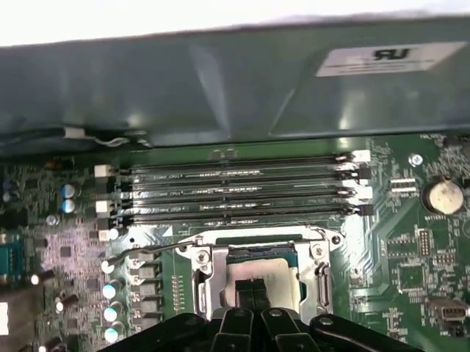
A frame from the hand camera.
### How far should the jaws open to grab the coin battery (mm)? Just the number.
23

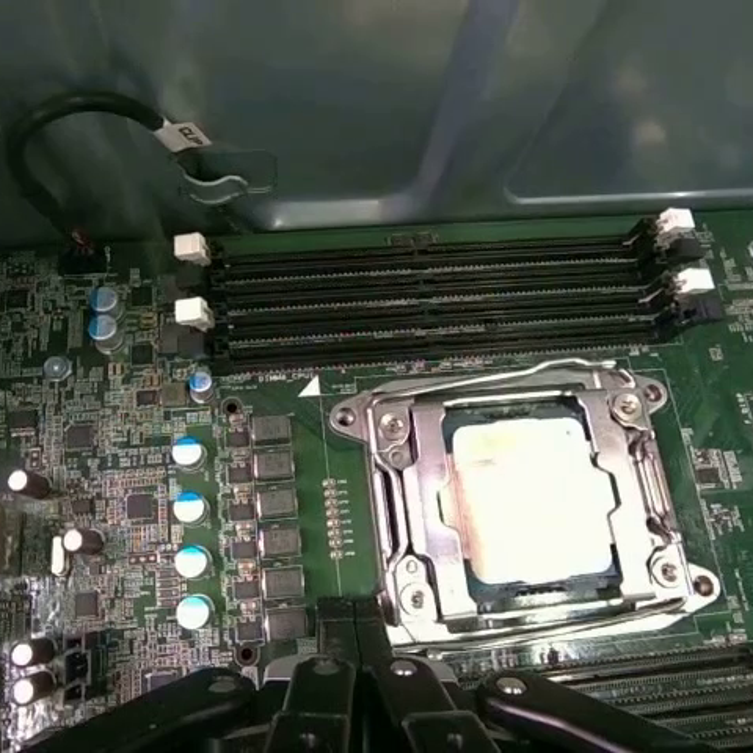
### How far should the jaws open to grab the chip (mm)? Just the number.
45

